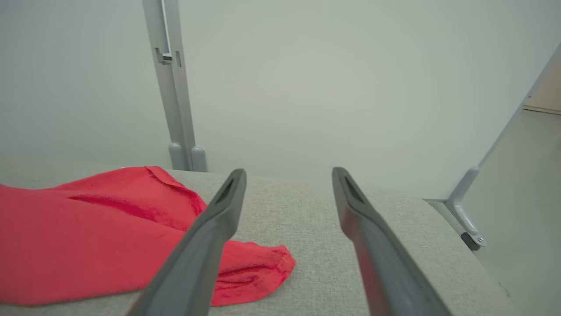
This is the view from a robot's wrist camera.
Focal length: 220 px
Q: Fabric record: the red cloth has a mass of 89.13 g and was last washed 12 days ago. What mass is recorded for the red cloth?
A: 89.13 g
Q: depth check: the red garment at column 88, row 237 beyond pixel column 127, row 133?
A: no
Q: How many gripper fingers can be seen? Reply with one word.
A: Two
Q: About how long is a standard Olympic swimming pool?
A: An Olympic swimming pool is 50 metres long.
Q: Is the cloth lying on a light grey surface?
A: Yes, it is.
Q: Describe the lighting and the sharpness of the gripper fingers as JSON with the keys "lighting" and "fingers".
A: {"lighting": "bright and even", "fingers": "slightly blurred"}
